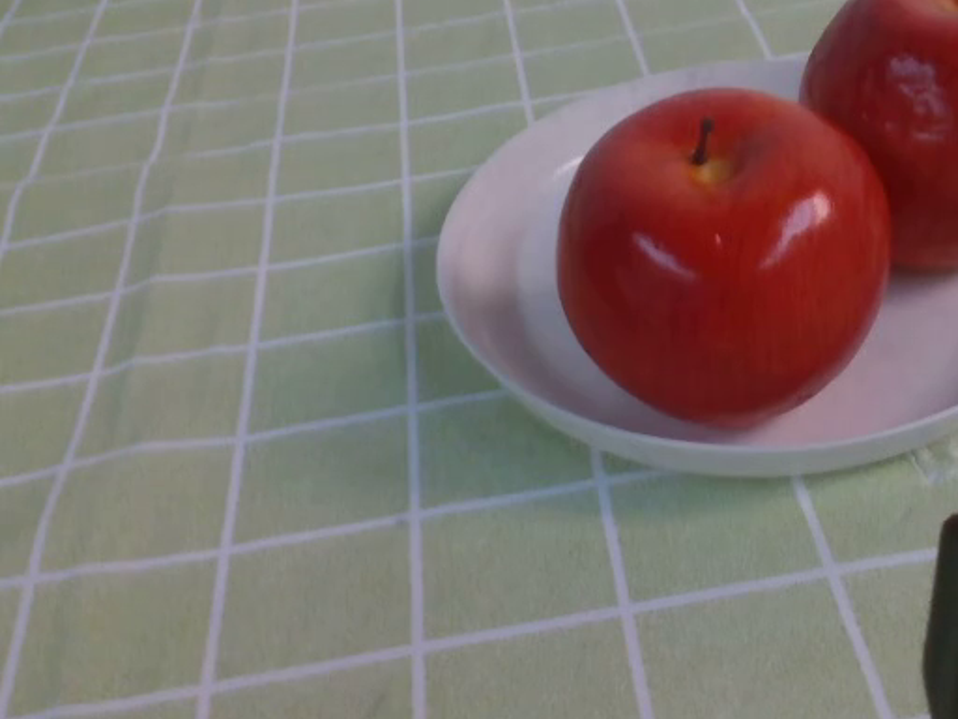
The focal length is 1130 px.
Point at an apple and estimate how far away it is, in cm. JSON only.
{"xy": [725, 227], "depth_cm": 24.5}
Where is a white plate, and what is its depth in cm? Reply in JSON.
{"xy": [955, 343], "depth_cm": 30.9}
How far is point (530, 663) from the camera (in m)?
0.253
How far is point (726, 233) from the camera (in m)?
0.244
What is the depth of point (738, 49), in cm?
45.0
